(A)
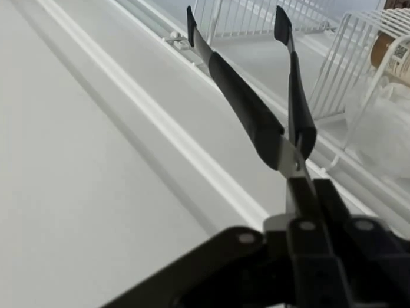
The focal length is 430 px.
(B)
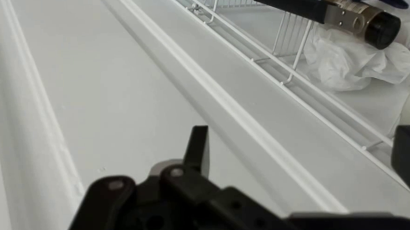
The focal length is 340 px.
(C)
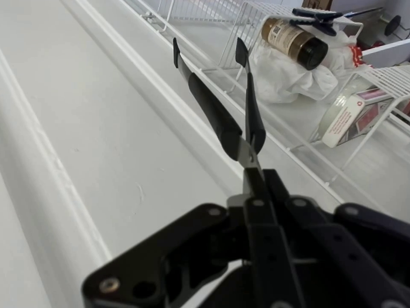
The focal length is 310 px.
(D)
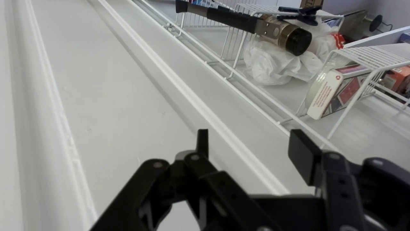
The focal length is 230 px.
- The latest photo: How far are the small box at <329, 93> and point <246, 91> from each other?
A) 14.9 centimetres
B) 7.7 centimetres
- A
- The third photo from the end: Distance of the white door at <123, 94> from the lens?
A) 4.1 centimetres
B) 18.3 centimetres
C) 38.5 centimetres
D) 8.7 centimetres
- C
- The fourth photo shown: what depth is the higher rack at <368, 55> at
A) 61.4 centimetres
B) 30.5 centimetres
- B
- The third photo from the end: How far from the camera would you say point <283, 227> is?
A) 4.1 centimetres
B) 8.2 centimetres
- B
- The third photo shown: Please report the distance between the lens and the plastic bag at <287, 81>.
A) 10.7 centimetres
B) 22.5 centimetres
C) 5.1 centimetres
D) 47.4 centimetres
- D
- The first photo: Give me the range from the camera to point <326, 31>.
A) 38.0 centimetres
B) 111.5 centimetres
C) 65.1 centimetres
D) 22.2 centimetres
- C
